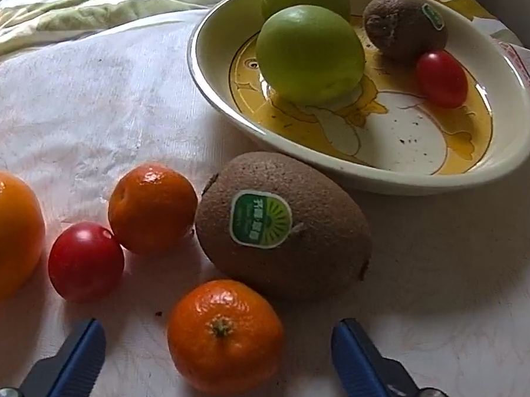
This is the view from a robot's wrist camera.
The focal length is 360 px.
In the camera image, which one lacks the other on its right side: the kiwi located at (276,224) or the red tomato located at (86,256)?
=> the kiwi
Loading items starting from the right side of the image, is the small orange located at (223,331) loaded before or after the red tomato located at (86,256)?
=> before
